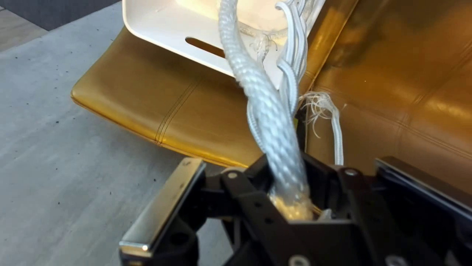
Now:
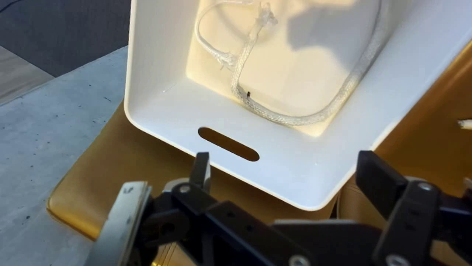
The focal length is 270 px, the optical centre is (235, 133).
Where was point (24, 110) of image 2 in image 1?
[44, 47]
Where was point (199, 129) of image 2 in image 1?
[186, 38]
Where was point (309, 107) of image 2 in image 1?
[279, 20]
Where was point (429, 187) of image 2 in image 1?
on the gripper
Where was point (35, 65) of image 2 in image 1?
[47, 30]
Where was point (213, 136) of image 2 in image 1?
[198, 44]
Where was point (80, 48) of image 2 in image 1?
[86, 10]
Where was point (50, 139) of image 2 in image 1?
[68, 69]
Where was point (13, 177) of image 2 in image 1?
[42, 94]
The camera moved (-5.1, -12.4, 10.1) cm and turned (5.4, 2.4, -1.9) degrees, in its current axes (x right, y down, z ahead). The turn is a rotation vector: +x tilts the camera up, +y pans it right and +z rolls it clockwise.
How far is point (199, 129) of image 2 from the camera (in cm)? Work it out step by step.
Match in image 1: (186, 38)
Lens distortion: small
Corrected for the turn = (186, 38) rotated by (-5.4, -2.4, 1.9) degrees = (178, 63)
Parallax in y = 63 - 129 = -66 px
Pixels from centre = 63 - 133 = -70 px
Depth = (focal length * move down - pixels from centre * move ahead) / parallax = (270 * (-12.4) - (-70) * 10.1) / (-66) = (-3348 - (-707)) / (-66) = -2641 / (-66) = 40.0 cm
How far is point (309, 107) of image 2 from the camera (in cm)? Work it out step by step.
Match in image 1: (279, 20)
Lens distortion: small
Corrected for the turn = (279, 20) rotated by (-5.4, -2.4, 1.9) degrees = (269, 51)
Parallax in y = 51 - 107 = -56 px
Pixels from centre = 51 - 133 = -82 px
Depth = (focal length * move down - pixels from centre * move ahead) / parallax = (270 * (-12.4) - (-82) * 10.1) / (-56) = (-3348 - (-828.2)) / (-56) = -2519.8 / (-56) = 45.0 cm
